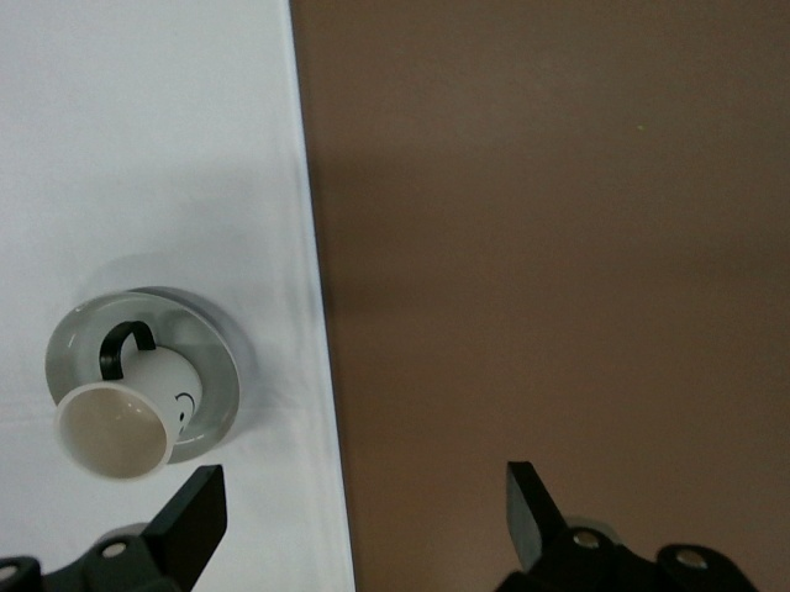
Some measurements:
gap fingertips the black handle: 33.5 centimetres
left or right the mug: left
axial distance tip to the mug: 26.9 centimetres
